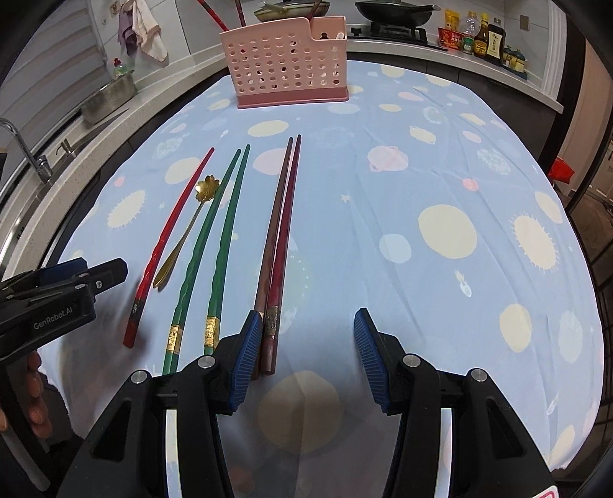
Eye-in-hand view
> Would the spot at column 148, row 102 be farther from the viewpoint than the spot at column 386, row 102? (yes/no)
yes
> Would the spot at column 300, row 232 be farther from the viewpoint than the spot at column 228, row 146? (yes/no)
no
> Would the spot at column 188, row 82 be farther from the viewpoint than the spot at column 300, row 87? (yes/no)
yes
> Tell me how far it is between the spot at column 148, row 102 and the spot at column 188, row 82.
16.5 centimetres
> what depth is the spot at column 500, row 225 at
15.6 centimetres
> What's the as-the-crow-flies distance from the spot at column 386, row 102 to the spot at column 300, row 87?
13.2 centimetres
